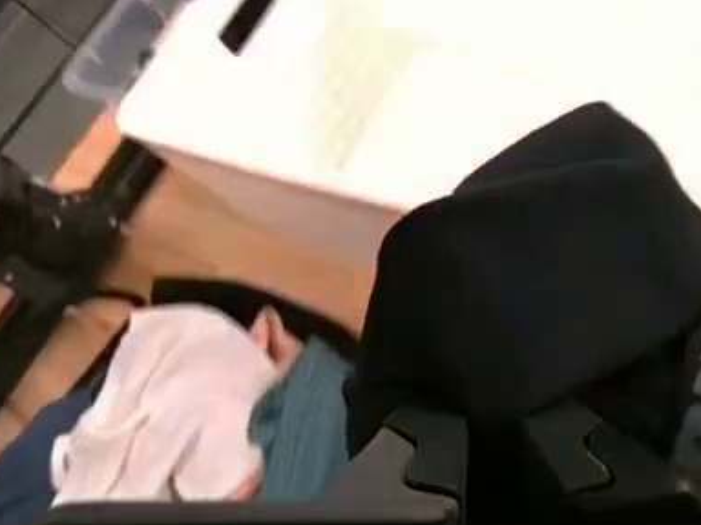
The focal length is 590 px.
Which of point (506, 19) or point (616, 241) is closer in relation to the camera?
point (616, 241)

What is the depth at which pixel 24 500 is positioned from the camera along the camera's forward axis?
1.969ft

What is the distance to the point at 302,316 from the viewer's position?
1.791 feet

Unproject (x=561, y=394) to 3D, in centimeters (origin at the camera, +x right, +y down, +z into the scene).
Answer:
(3.0, 1.9, 8.0)

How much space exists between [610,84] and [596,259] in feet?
1.598

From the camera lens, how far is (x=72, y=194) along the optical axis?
749mm

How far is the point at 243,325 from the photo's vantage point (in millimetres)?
545

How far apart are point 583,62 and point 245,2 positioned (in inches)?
11.99

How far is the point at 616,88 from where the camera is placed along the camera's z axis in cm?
50.5

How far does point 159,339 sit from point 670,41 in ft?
1.666

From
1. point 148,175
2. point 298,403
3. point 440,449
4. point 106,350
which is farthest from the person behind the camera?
point 148,175

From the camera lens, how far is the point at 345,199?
1.030 feet

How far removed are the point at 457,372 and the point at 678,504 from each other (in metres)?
0.051

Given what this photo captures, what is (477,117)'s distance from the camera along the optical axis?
567 mm

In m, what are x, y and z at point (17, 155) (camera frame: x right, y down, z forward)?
(-1.393, -0.451, 2.690)

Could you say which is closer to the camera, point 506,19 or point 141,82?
point 141,82

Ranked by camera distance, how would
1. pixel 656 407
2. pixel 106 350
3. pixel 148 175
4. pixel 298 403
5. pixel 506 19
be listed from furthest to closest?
pixel 148 175
pixel 106 350
pixel 506 19
pixel 298 403
pixel 656 407

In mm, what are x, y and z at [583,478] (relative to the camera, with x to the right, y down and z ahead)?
(24, 22, 58)

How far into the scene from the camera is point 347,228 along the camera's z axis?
0.388m

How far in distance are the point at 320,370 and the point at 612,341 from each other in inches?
13.48

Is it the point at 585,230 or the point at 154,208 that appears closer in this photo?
the point at 585,230

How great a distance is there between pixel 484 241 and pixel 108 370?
549 mm

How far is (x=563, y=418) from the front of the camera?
7.2 cm
